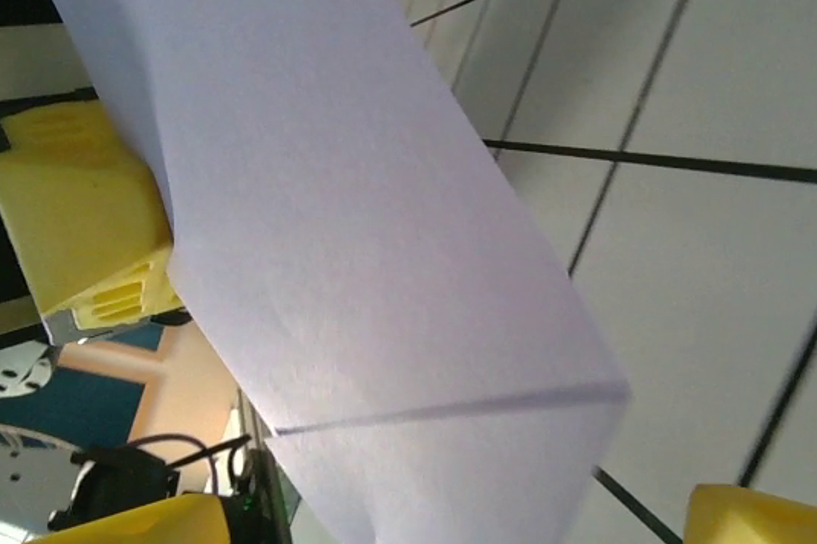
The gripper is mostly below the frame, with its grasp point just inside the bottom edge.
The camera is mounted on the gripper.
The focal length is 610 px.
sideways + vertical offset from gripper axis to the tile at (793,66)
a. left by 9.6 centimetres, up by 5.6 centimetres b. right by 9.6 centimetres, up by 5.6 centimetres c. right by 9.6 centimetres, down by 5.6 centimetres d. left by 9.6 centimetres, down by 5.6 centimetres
b
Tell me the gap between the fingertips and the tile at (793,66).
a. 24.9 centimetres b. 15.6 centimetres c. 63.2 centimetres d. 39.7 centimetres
b
